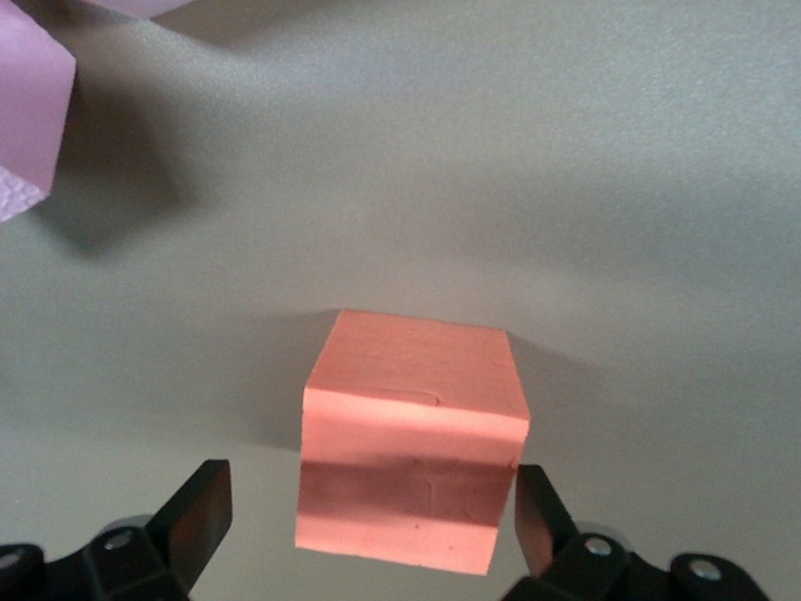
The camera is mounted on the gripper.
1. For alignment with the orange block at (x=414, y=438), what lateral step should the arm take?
1.3 centimeters to the right, approximately.
